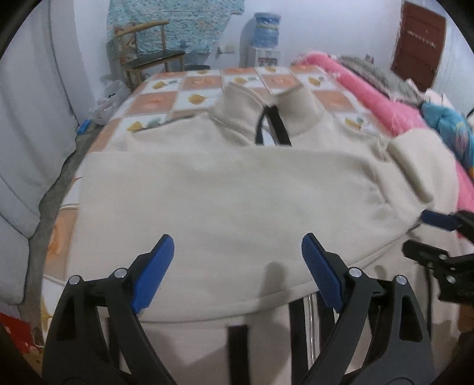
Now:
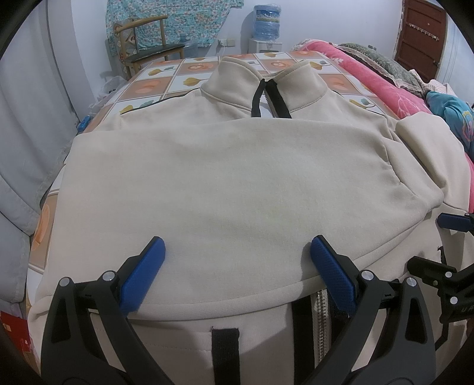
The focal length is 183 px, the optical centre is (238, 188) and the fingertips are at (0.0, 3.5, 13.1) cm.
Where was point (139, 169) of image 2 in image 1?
[155, 191]
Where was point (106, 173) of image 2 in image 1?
[124, 194]
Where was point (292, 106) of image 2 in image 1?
[292, 131]
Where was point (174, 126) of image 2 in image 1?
[184, 151]
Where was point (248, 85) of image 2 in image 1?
[253, 112]
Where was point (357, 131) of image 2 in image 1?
[349, 157]
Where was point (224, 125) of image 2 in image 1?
[231, 153]
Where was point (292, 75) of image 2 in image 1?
[293, 102]
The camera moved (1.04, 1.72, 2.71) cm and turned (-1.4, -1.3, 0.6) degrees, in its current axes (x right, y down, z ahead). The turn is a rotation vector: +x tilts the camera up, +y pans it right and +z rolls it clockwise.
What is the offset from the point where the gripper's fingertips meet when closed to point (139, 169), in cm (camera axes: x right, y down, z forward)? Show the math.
Match in image 1: (155, 191)
Lens distortion: too large to triangulate
Depth by eye ≈ 14.9 cm
Right of the camera ≈ -9.1 cm
Down from the camera ≈ -1.8 cm
From the fingertips = (right, down, depth) - fingertips = (-9.1, -1.8, 14.9) - (0.0, 3.5, 13.1) = (-9.1, -5.3, 1.8) cm
Would closing now pinch that exact spot? no
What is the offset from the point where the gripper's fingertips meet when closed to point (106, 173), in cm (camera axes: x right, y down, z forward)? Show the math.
Match in image 1: (124, 194)
Lens distortion: too large to triangulate
Depth by eye ≈ 13.9 cm
Right of the camera ≈ -12.5 cm
Down from the camera ≈ -1.5 cm
From the fingertips = (right, down, depth) - fingertips = (-12.5, -1.5, 13.9) - (0.0, 3.5, 13.1) = (-12.5, -5.0, 0.8) cm
Would closing now pinch that exact spot? no
